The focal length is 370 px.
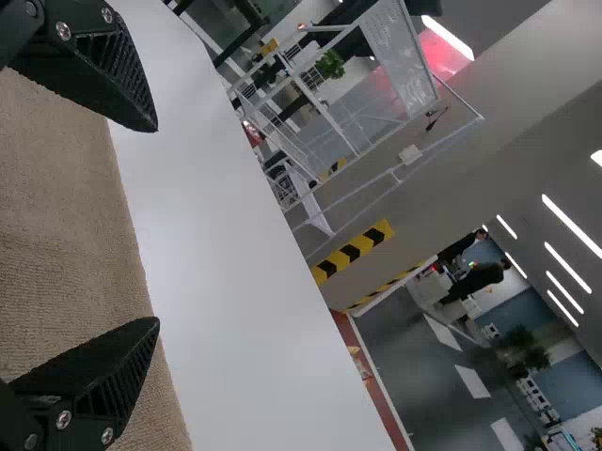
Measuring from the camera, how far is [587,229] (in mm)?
5042

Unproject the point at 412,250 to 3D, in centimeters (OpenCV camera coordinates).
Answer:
(77.0, 19.6, 266.5)

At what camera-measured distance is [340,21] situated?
2.14 metres

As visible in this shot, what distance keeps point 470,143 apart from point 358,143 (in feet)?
2.44

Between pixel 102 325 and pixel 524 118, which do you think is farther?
pixel 524 118

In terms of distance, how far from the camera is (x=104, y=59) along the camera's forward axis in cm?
12.8

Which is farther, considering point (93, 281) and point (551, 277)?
point (551, 277)

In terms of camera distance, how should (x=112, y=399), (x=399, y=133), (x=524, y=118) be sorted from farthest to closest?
(x=399, y=133), (x=524, y=118), (x=112, y=399)

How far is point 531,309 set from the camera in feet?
31.56

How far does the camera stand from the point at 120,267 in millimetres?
272

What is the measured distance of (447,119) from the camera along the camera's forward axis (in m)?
2.35

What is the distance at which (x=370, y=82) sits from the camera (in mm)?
2880

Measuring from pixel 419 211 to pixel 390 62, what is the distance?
0.95 m

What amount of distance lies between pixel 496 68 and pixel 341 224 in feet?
4.54

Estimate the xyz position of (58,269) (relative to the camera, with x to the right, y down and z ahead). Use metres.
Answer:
(-0.156, 0.029, 0.232)

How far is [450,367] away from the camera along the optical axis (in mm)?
5444

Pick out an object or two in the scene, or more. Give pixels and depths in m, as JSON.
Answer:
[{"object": "towel", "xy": [66, 215], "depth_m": 0.264}]

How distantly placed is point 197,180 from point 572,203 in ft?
18.81
